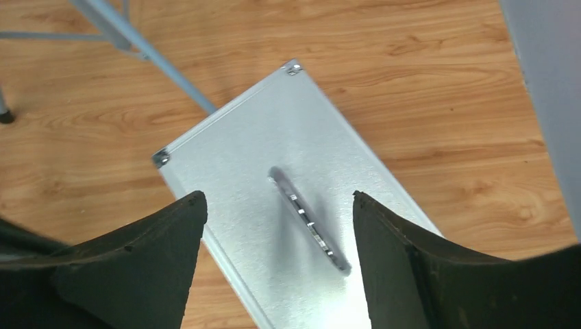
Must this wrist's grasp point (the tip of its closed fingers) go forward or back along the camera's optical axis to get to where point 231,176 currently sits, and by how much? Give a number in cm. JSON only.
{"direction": "forward", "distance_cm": 9.5}

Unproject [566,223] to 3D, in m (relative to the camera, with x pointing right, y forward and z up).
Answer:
(0.360, 0.375, -0.078)

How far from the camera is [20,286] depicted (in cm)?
5.0

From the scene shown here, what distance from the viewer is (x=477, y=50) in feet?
1.429

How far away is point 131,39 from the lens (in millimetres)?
297

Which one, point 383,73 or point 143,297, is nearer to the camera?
point 143,297

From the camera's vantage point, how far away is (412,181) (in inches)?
15.58

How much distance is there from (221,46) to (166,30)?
0.097 m

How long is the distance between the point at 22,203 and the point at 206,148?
354mm

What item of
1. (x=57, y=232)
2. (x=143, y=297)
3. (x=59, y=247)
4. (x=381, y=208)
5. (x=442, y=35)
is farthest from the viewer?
(x=442, y=35)

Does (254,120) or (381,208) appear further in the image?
(254,120)

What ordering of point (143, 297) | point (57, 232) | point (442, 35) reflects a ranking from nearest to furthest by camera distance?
point (143, 297) < point (57, 232) < point (442, 35)

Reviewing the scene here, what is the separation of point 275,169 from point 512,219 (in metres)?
0.339

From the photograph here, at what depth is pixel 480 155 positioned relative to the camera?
1.313 feet

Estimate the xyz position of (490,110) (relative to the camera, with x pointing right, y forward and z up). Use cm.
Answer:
(28.9, 41.4, 7.5)

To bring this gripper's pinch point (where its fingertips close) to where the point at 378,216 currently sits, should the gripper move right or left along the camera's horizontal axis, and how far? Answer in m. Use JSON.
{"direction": "right", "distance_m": 0.038}

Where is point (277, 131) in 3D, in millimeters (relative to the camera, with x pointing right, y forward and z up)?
(-9, 251, 26)

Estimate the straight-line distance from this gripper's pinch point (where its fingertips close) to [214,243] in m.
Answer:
0.108

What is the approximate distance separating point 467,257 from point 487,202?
0.391 meters

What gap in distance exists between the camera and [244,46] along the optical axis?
1.491 ft

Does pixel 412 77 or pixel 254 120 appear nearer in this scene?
pixel 254 120

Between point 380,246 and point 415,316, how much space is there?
0.028 m

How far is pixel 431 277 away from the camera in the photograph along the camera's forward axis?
63 mm

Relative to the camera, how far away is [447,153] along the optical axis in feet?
1.321

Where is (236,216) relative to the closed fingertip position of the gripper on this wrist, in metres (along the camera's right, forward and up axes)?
(-0.035, 0.087, -0.025)

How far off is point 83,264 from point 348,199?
19.6 centimetres

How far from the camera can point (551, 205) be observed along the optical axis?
1.250 feet
